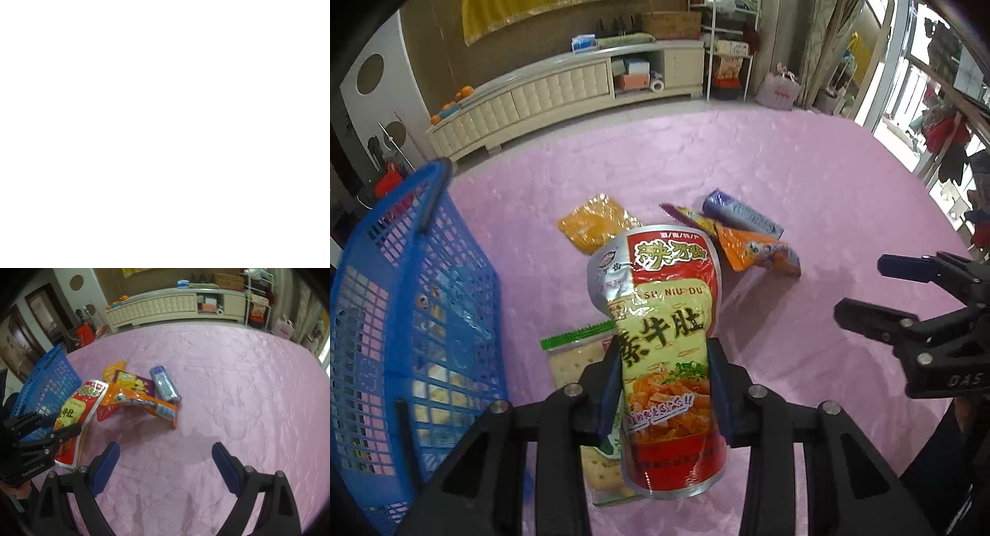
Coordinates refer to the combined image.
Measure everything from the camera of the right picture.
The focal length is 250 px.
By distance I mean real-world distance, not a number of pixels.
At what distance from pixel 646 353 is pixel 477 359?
14.1cm

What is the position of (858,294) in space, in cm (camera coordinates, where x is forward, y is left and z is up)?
(19.0, -18.7, -1.7)

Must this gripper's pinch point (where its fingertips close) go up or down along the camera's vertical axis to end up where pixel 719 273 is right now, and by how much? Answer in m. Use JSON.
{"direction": "up", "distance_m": 0.036}

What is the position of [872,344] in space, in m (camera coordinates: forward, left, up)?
(0.165, -0.188, -0.061)

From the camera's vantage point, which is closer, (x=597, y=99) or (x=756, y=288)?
(x=756, y=288)

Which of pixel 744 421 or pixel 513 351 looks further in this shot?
pixel 513 351

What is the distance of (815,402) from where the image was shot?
14.7cm

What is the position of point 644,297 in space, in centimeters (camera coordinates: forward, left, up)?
(10.2, 0.8, -0.9)

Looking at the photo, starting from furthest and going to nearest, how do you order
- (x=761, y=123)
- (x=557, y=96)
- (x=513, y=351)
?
(x=557, y=96) → (x=761, y=123) → (x=513, y=351)

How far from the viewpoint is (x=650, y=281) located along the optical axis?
0.353 feet

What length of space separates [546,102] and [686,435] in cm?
153.3

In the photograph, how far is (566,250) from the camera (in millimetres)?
216

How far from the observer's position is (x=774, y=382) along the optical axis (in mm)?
158

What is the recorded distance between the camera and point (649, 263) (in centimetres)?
11.4

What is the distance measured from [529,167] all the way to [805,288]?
0.359 meters

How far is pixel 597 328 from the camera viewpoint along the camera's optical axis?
0.568 ft

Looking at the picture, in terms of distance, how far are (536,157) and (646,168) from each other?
16.9cm

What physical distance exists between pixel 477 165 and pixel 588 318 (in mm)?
1517

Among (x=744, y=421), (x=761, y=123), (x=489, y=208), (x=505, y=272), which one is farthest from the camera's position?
(x=761, y=123)

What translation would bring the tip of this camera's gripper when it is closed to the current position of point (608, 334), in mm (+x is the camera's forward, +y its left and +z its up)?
(41, 39, -6)

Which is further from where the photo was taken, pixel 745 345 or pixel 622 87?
pixel 622 87

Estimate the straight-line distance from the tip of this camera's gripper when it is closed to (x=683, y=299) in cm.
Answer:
3.7

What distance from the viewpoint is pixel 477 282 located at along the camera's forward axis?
0.169m

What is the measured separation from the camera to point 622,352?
0.299 feet

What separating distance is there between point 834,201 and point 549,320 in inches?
13.27

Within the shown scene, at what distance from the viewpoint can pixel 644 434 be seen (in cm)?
8.1

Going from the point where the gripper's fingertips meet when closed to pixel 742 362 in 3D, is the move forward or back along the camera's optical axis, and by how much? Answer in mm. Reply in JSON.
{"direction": "forward", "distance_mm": 36}
